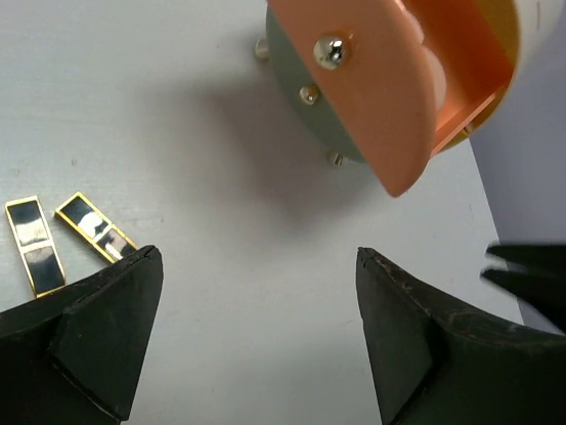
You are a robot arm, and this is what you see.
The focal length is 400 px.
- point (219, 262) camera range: 0.389 meters.
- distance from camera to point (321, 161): 0.490 meters.
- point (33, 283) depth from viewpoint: 0.285 meters.
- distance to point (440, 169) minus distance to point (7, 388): 0.555 meters.
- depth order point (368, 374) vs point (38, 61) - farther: Point (368, 374).
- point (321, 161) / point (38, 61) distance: 0.308 meters.
